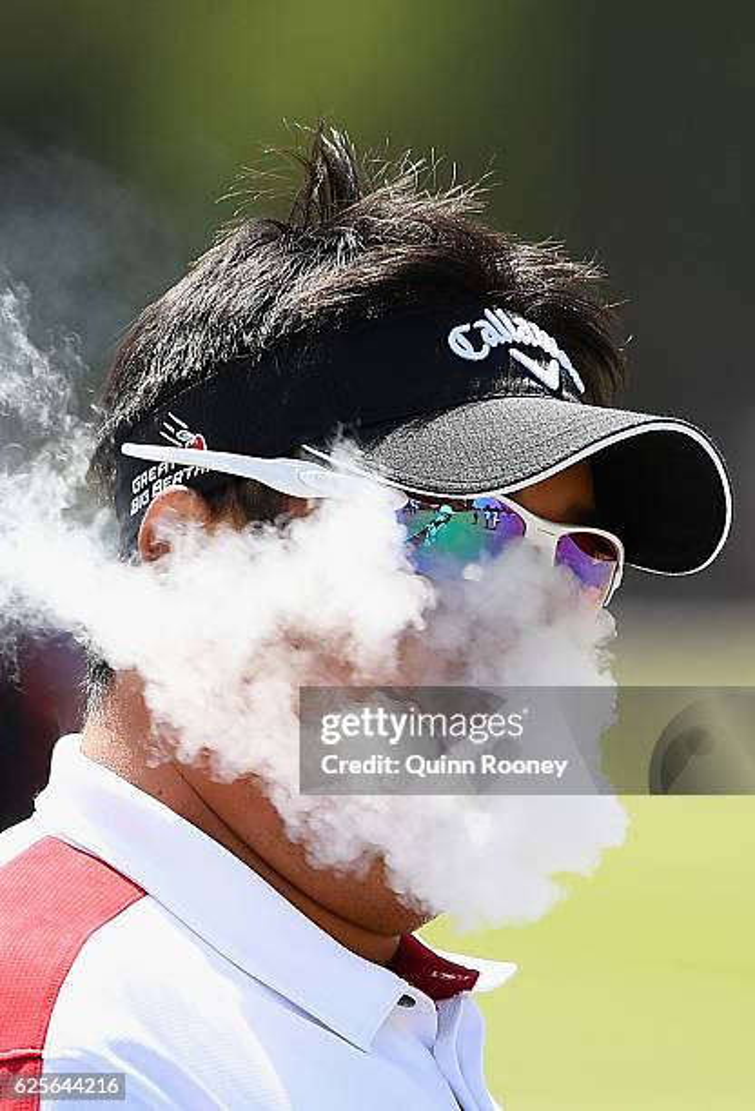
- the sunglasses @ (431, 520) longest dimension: 0.164 meters
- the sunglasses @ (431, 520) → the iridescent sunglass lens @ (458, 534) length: 0.011 meters
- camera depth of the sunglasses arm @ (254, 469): 0.689 meters
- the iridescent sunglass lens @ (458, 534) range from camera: 0.703 meters
